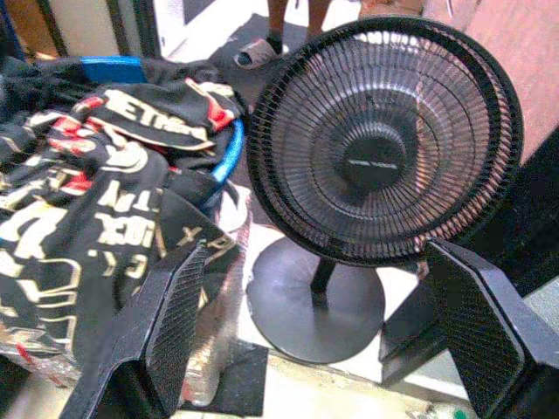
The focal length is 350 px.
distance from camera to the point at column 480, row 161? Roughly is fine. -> 44 cm.
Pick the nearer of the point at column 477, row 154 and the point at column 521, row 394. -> That would be the point at column 521, row 394.
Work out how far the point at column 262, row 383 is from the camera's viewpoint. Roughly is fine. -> 72 cm.
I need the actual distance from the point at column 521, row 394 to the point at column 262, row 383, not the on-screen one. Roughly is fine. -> Just about 72 cm.
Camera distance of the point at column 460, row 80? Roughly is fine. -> It's about 40 cm away.
